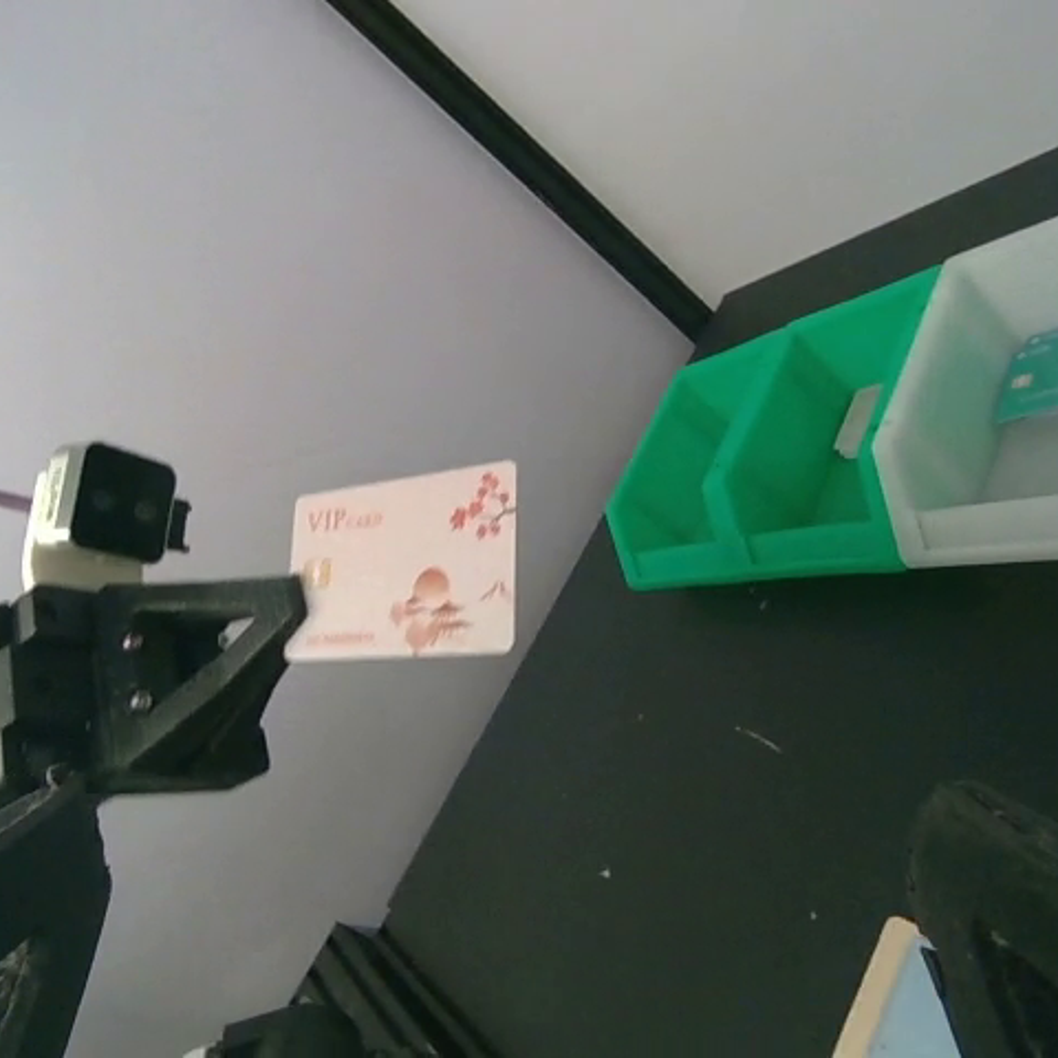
**Is this statement false or true: the teal credit card near (1056,373) is not to the right of the white credit card near (406,563)?**
false

**Which direction, right or left from the camera's perspective, does the white credit card near (406,563) travel if someone pushes it directly away from the teal credit card near (1056,373)?**
left

**Reading the image line by line, starting at the top like a page of text, which of the white credit card near (406,563) or the teal credit card near (1056,373) comes later?**
the white credit card

**Relative to the white credit card near (406,563), does the teal credit card near (1056,373) belong to the foreground or the background of the shot?**
the background

